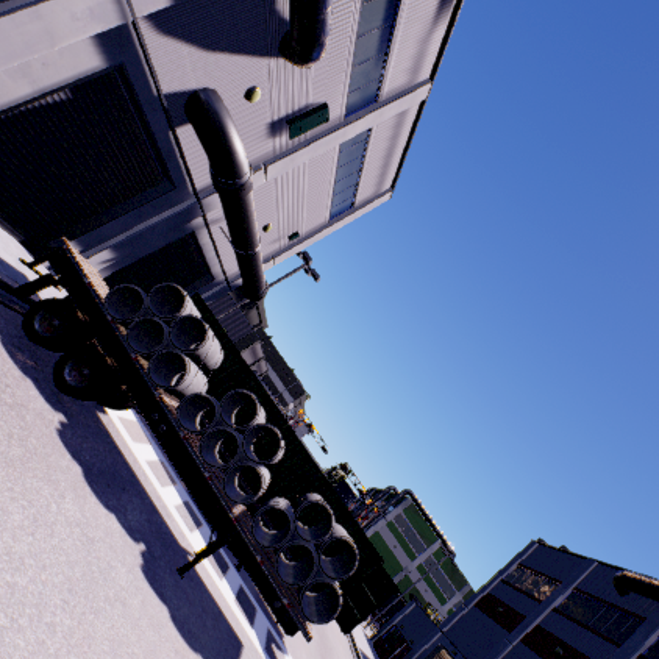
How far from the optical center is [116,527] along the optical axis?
9015 millimetres

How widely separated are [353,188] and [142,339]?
15168 millimetres

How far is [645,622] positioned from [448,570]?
59.4m

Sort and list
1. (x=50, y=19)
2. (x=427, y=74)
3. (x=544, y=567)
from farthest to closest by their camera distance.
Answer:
1. (x=544, y=567)
2. (x=427, y=74)
3. (x=50, y=19)

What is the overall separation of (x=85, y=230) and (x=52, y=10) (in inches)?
278

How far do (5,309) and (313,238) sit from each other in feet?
54.5

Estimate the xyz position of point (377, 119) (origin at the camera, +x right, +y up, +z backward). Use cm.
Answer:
(194, 802, -1909)

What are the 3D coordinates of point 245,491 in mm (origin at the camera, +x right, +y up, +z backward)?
(-2587, -5243, -16487)

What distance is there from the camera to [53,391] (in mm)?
10530

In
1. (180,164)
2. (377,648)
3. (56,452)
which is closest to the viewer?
(56,452)

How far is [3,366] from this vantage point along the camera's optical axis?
9.06 meters

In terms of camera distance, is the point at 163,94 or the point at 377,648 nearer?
the point at 163,94

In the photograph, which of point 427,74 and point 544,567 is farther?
point 544,567

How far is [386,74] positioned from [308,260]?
12.9 meters

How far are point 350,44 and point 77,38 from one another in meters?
7.79

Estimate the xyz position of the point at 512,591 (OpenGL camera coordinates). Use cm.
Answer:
(1322, -1865, -3420)

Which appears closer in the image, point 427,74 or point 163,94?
point 163,94

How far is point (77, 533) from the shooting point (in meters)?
7.58

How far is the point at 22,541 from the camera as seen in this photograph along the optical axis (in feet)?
20.4

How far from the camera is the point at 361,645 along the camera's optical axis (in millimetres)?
32330

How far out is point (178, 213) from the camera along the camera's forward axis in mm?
16953

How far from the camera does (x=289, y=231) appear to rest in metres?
24.1

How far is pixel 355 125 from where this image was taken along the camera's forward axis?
60.9 feet
